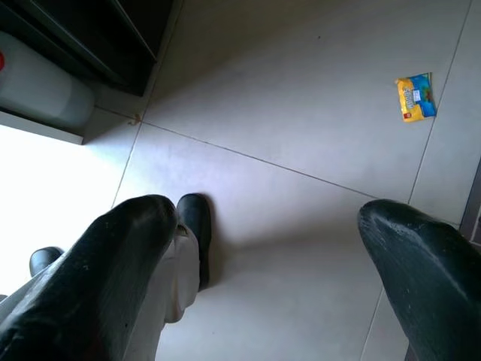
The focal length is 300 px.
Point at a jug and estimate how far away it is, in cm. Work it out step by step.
Location: (37, 91)
Opposite edges: (18, 114), (52, 63)
Size in pixels = √((52 − 18)² + (114 − 63)²) = 61 px
Actual size ≈ 10.0 cm
Distance = focal length × actual size ÷ size in pixels = 300 × 10.0 ÷ 61 = 49.2 cm
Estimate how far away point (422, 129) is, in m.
0.623
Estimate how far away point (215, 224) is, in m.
0.632
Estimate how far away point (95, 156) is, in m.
0.638
